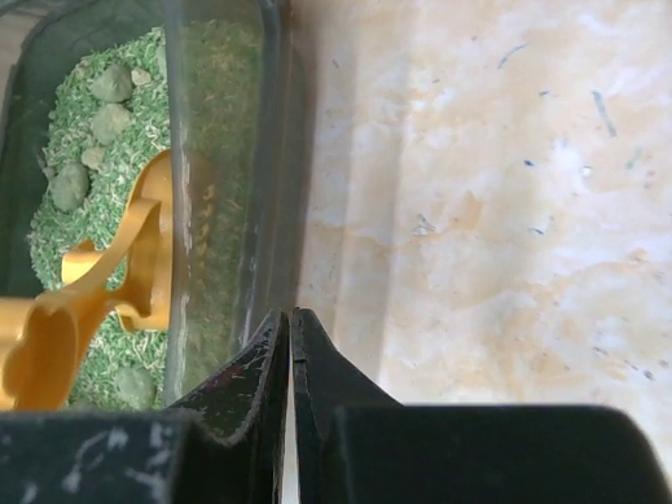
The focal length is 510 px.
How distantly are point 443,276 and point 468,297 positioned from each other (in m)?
0.016

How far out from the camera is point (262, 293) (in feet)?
0.827

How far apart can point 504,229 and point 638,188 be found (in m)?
0.060

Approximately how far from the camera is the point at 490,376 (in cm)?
25.4

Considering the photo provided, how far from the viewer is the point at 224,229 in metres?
0.232

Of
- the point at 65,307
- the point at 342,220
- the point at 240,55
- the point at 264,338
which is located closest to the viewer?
the point at 264,338

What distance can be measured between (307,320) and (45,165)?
30.8 centimetres

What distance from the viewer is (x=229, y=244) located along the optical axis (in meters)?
0.235

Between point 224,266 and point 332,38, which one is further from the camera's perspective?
point 332,38

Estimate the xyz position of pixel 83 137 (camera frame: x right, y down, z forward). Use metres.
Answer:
(-0.179, -0.081, 0.348)

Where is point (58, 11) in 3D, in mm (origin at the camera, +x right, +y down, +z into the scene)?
(-163, -142, 285)

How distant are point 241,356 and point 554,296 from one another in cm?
18.7

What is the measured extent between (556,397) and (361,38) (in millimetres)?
224

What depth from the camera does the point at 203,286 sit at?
225mm

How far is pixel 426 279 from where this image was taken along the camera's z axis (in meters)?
0.274

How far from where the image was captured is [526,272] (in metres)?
0.251

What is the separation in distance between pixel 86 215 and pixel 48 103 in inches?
3.29

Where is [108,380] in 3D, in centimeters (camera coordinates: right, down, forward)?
(-15.1, 8.5, 32.7)

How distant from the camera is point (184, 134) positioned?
215mm

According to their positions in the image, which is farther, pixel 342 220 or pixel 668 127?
pixel 342 220

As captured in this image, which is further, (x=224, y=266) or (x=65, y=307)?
(x=224, y=266)

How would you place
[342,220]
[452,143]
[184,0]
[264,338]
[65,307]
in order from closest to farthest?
[264,338], [65,307], [184,0], [452,143], [342,220]

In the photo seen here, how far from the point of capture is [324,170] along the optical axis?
0.309m
